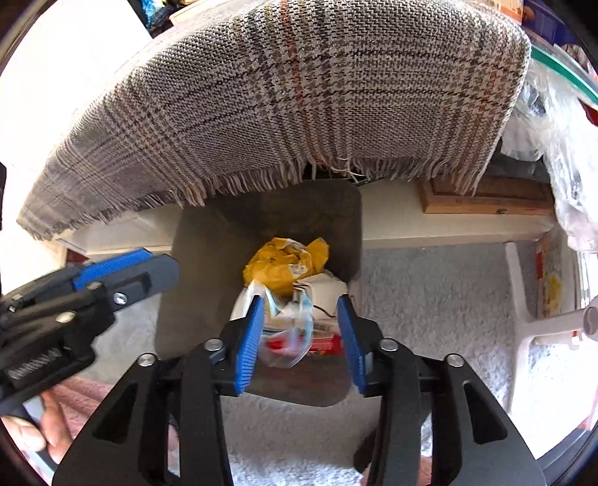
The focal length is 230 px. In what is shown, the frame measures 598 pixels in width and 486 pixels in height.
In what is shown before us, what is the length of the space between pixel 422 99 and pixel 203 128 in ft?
0.481

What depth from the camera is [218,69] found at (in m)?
0.095

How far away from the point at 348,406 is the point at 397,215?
0.342 metres

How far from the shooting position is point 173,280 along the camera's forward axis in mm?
113

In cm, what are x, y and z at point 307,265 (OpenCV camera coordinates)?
(1.2, 2.5, 30.2)

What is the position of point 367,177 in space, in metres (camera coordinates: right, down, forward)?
(0.060, -0.060, 0.189)

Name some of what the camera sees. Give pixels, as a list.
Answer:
- clear plastic wrapper [287,336]

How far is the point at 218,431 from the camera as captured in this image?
0.041 metres

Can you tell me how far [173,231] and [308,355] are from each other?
326 mm

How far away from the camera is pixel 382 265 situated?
38.7cm

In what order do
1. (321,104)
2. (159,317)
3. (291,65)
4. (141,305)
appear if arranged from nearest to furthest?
(291,65), (321,104), (159,317), (141,305)

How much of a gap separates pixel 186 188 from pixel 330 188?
0.140m

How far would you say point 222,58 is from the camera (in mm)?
88

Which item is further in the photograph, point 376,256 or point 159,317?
point 376,256

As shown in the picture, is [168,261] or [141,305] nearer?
[168,261]

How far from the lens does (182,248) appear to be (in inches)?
8.93

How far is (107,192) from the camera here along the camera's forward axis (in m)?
0.198

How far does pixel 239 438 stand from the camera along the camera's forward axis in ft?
1.071
